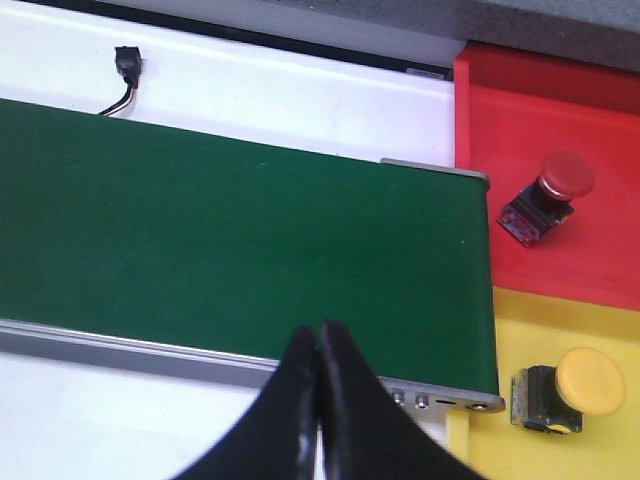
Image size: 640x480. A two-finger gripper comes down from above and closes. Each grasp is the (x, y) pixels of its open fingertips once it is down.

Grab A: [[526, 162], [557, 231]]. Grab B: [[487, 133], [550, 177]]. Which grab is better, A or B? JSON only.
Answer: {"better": "A", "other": "finger_hits_object"}

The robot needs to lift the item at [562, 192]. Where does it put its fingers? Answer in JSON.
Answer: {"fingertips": [[516, 171], [582, 220]]}

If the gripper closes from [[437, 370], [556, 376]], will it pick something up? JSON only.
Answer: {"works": false, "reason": "finger_hits_object"}

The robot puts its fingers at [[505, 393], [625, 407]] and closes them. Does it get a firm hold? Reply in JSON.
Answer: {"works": true}

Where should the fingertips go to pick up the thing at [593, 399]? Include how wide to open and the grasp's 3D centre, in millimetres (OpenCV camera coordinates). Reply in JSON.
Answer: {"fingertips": [[538, 345], [593, 442]], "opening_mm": 60, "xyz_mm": [150, 99, 301]}

